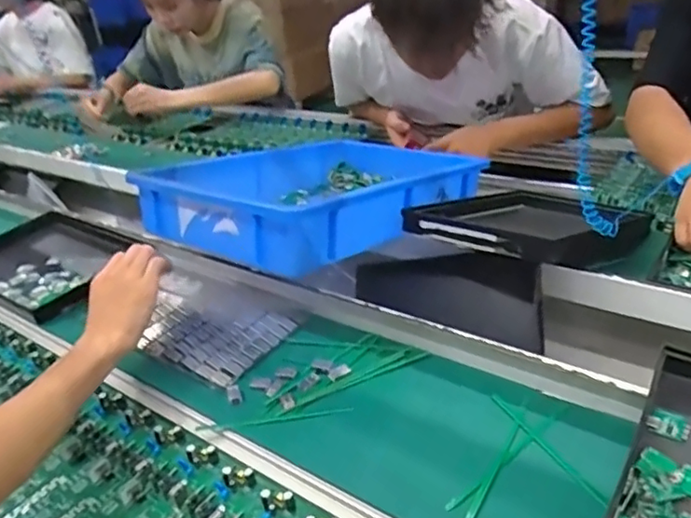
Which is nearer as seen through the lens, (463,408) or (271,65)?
(463,408)

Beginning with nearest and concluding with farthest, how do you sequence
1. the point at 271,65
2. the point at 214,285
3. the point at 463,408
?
the point at 463,408, the point at 214,285, the point at 271,65

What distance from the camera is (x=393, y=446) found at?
1.778 ft

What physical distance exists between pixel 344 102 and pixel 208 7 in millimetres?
544

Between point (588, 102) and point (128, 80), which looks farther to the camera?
point (128, 80)

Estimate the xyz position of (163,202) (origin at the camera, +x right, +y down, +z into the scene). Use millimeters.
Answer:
(-219, -68, 719)

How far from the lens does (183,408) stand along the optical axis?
608 mm

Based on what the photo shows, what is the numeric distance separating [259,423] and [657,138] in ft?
2.385

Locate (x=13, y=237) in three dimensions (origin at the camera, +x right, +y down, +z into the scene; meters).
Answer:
(-0.566, -0.037, 1.017)

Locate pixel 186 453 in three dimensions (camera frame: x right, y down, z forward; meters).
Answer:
(-0.148, 0.180, 0.554)

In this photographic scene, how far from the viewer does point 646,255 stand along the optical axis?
30.12 inches

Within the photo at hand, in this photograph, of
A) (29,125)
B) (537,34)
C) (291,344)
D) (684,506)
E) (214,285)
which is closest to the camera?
(684,506)

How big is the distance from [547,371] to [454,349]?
3.83 inches

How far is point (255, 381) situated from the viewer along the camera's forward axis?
62.9 cm

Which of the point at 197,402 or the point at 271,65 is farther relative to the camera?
the point at 271,65

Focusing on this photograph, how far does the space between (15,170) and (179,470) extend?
1.294 metres

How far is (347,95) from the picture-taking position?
1.317 metres

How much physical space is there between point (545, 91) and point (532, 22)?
0.136m

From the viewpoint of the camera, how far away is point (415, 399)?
576 millimetres

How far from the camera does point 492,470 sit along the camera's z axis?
502 millimetres

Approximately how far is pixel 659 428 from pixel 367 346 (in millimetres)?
290

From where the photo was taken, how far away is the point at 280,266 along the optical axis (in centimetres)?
64.4

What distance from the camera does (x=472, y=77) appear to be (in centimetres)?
111.6
